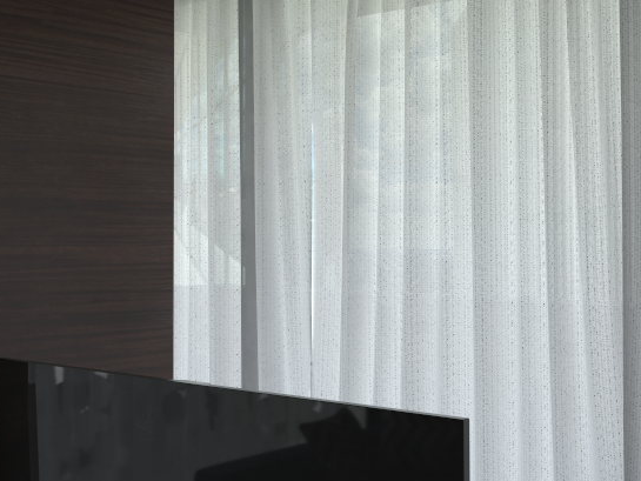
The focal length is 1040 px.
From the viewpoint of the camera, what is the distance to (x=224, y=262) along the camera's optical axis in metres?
3.78

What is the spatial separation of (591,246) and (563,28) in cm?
62

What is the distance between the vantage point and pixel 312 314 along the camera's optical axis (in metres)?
3.53

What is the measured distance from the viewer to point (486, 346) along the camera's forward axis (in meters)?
3.09

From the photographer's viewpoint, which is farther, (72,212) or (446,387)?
(446,387)

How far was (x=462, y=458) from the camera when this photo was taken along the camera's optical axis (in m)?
1.60

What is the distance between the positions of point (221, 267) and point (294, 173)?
0.46 m

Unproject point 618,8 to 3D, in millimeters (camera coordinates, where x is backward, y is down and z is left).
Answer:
(-2862, -636, -814)

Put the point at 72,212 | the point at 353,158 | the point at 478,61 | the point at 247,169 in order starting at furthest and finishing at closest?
the point at 247,169
the point at 353,158
the point at 478,61
the point at 72,212

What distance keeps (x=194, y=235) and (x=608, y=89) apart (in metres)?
1.67

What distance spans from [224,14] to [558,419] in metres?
1.87

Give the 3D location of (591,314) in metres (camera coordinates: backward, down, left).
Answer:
(-2.90, 0.20, -0.74)

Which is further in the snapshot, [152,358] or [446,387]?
[446,387]

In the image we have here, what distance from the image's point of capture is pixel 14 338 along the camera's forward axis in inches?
99.1

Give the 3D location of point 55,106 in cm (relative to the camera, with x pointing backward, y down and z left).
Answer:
(-261, -34, 67)

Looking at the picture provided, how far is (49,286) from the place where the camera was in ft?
8.53

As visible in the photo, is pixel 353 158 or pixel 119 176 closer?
pixel 119 176

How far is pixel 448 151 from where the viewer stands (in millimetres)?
3191

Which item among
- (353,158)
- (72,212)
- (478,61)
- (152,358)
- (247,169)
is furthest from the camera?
(247,169)

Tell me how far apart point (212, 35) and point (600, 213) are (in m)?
1.61

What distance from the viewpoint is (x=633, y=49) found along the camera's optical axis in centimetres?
280

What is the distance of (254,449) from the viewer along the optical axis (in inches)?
73.7

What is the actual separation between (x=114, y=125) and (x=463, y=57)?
1120mm
